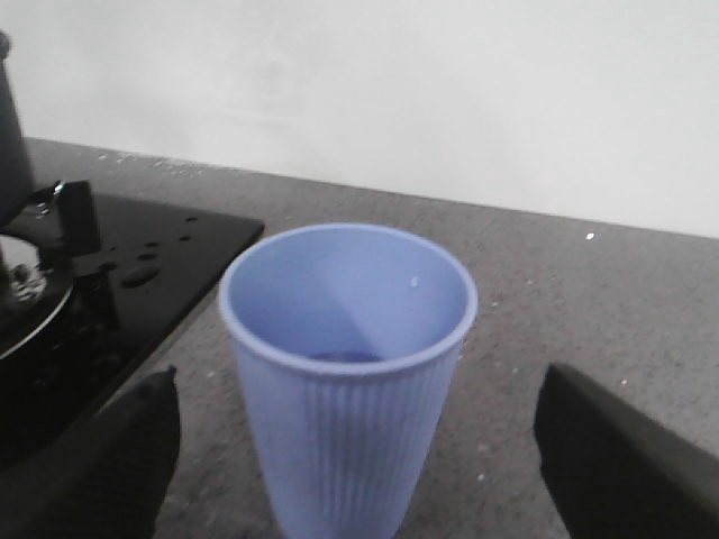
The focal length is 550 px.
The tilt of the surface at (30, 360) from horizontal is 2°.
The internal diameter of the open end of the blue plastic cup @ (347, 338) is 76 mm.
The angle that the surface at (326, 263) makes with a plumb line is 18°.
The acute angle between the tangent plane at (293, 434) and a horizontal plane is 86°.
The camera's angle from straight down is 57°.
